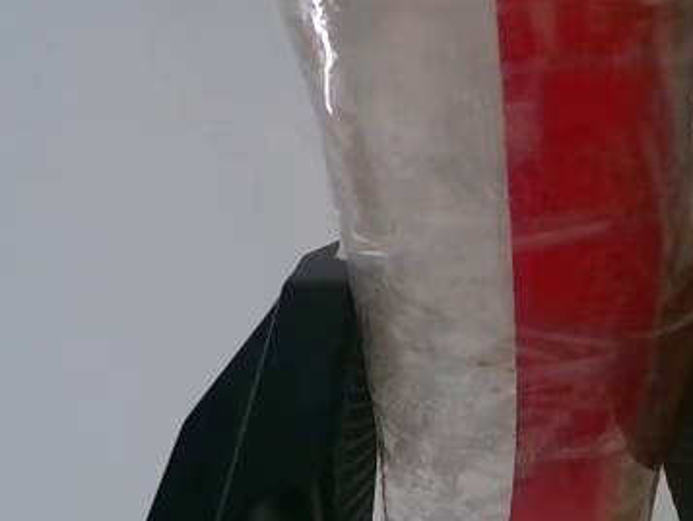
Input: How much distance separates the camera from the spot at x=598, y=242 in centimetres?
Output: roughly 6.2 cm
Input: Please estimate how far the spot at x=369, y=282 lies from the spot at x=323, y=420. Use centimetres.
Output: roughly 1.4 cm
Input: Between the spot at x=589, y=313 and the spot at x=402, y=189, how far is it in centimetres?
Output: roughly 2.0 cm
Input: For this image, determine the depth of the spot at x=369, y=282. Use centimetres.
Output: roughly 7.3 cm
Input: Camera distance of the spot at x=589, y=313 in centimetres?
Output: roughly 6.6 cm
